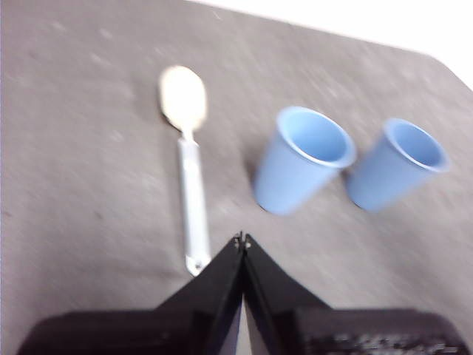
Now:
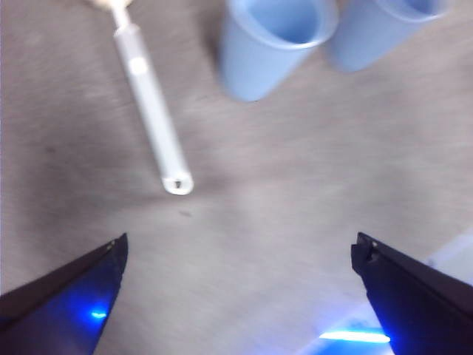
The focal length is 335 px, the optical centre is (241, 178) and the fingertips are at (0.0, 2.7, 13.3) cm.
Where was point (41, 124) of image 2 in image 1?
[99, 195]
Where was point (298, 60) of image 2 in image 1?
[324, 178]
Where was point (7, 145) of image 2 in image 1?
[65, 204]
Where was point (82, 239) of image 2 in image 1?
[98, 296]
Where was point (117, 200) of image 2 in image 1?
[140, 269]
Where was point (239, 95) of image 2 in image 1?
[267, 207]
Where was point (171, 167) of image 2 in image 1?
[196, 250]
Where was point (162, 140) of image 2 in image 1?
[194, 225]
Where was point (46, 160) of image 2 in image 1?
[93, 223]
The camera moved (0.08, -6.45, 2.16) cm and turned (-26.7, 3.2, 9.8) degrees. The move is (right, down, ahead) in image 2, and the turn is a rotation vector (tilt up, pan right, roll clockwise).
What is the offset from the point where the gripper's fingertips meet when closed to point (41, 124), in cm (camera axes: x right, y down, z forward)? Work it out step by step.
In image 1: (99, 195)
Lens distortion: small
With the camera's turn undone = (99, 195) rotated by (26.7, -3.2, -9.8) degrees = (56, 59)
Parallax in y = 59 - 124 = -65 px
Pixels from centre = 59 - 178 = -119 px
Depth = (focal length × move down - pixels from centre × move ahead) / parallax = (335 × (-6.45) - (-119) × 2.16) / (-65) = (-2160.75 - (-257.04)) / (-65) = -1903.71 / (-65) = 29.3 cm
Right of the camera = (x - centre x) × depth / focal length = (41 - 241) × 29.3 / 335 = -17.5 cm
Down from the camera = (y - centre y) × depth / focal length = (124 - 178) × 29.3 / 335 = -4.7 cm
Offset = (right, down, depth) - fingertips = (-17.5, -4.7, 29.3) - (0.0, 2.7, 13.3) = (-17.5, -7.4, 16.0) cm
Is that point where the fingertips would close? no
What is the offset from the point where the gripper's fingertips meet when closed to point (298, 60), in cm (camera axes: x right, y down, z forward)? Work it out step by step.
In image 1: (324, 178)
Lens distortion: small
With the camera's turn undone = (324, 178) rotated by (26.7, -3.2, -9.8) degrees = (298, -4)
Parallax in y = -4 - 60 = -64 px
Pixels from centre = -4 - 178 = -182 px
Depth = (focal length × move down - pixels from centre × move ahead) / parallax = (335 × (-6.45) - (-182) × 2.16) / (-64) = (-2160.75 - (-393.12)) / (-64) = -1767.63 / (-64) = 27.6 cm
Right of the camera = (x - centre x) × depth / focal length = (298 - 241) × 27.6 / 335 = 4.7 cm
Down from the camera = (y - centre y) × depth / focal length = (60 - 178) × 27.6 / 335 = -9.7 cm
Offset = (right, down, depth) - fingertips = (4.7, -9.7, 27.6) - (0.0, 2.7, 13.3) = (4.7, -12.4, 14.3) cm
Is that point where the fingertips would close? no
